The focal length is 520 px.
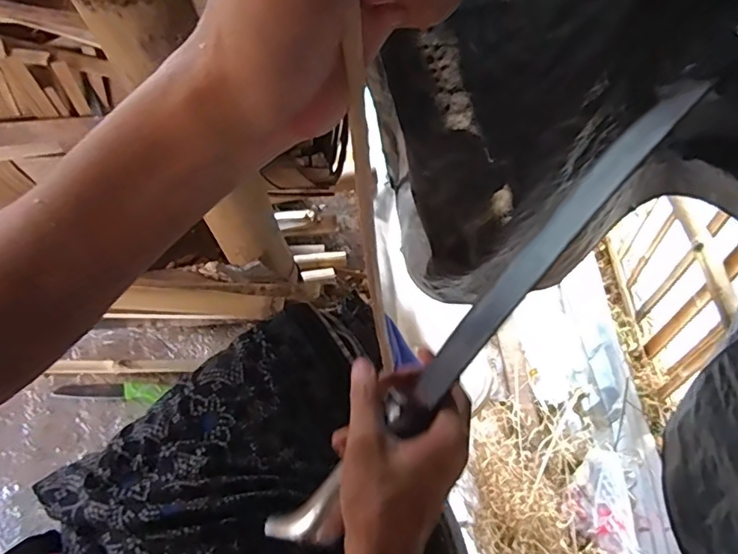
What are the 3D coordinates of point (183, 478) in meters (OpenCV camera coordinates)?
(-0.163, 0.178, 0.467)

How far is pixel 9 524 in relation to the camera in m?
0.567

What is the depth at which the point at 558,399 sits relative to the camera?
1176 mm

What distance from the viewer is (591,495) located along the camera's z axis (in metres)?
1.026

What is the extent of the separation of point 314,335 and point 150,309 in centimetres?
23.7

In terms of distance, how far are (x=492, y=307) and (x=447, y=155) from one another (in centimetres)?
44.0

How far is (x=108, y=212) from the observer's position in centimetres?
20.7

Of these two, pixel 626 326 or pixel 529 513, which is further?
pixel 626 326

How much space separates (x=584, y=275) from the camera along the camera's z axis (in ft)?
4.464

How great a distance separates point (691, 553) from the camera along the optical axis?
0.599m

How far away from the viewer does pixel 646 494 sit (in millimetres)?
1030

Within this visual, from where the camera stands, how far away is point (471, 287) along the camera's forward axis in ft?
3.259

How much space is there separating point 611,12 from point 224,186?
0.448m

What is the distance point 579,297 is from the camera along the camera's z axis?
1.317m

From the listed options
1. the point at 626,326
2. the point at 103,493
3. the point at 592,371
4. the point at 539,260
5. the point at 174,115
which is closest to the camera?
the point at 174,115

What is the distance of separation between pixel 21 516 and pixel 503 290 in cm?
56.9

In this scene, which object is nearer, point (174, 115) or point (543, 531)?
point (174, 115)

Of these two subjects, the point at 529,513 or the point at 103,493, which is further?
the point at 529,513

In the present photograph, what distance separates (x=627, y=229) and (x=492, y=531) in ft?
3.044

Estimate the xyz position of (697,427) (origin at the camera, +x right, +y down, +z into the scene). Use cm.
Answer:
(38.4, 17.6, 58.4)

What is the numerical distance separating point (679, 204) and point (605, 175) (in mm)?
775

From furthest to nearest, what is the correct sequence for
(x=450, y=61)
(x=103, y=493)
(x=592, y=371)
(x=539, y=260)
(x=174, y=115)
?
1. (x=592, y=371)
2. (x=450, y=61)
3. (x=103, y=493)
4. (x=539, y=260)
5. (x=174, y=115)

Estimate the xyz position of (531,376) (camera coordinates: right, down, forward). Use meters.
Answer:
(0.384, 0.236, 1.209)
